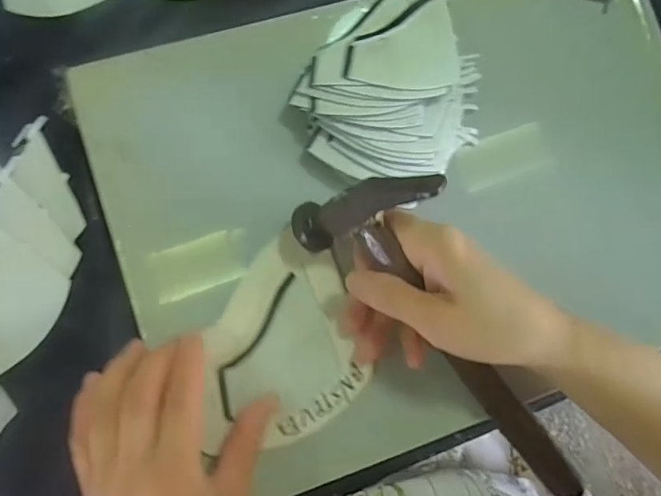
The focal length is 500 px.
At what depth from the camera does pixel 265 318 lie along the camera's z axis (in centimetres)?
31.3

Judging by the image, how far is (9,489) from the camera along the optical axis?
1.024 ft

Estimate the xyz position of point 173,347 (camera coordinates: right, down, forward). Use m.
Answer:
(-0.090, 0.055, 0.292)

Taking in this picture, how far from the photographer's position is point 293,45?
31.9 centimetres

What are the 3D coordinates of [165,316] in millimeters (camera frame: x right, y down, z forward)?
(-101, 40, 310)

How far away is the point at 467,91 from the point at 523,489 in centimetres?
28.4

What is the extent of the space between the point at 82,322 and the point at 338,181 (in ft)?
0.597

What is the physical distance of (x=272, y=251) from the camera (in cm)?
31.3

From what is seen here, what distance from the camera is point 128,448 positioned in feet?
0.850

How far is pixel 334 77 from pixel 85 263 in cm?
19.4

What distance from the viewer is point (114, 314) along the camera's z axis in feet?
1.049

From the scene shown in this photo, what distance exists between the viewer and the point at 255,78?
0.322 m

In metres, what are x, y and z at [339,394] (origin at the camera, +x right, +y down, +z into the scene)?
(0.005, 0.088, 0.319)

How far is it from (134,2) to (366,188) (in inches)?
8.08

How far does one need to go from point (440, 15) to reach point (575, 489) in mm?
309

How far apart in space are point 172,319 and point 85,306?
5.8 cm

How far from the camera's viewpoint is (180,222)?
32.1 centimetres

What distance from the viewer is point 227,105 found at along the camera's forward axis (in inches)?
12.70
